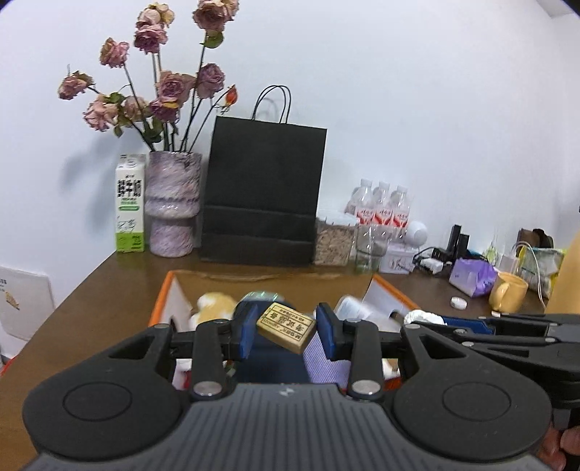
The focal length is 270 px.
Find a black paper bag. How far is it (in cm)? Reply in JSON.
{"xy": [263, 192], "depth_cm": 58.8}
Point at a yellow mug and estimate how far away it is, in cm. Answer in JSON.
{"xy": [508, 292], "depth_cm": 46.5}
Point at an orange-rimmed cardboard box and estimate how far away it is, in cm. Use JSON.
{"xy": [165, 301], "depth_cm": 28.7}
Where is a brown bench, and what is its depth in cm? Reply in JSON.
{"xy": [109, 290], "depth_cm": 40.1}
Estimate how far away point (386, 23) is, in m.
0.589
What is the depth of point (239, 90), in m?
0.604
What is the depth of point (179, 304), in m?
0.338
